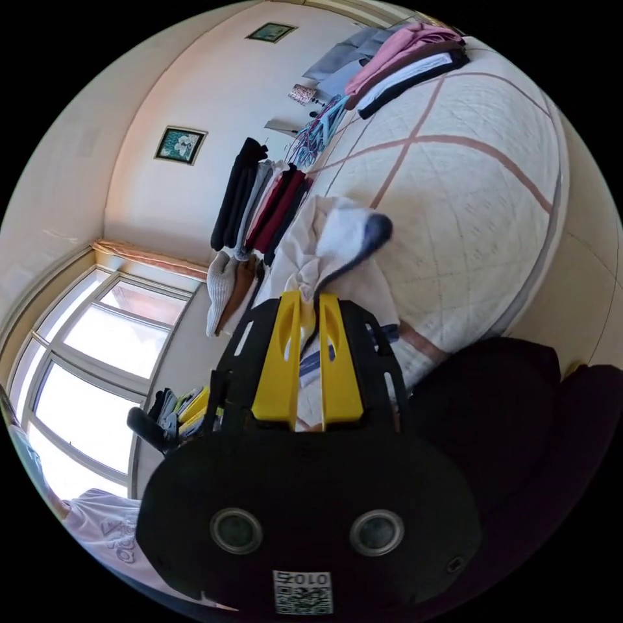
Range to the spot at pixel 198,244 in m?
It's roughly 1.655 m from the lens.
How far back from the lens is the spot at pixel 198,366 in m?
The camera is 1.048 m from the spot at pixel 198,366.
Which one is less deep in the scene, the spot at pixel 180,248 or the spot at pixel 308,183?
Closer: the spot at pixel 308,183
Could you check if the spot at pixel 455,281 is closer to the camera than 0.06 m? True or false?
False
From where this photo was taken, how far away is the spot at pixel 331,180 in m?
Approximately 0.287 m.
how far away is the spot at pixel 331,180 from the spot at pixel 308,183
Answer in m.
Around 0.177 m, point to point.
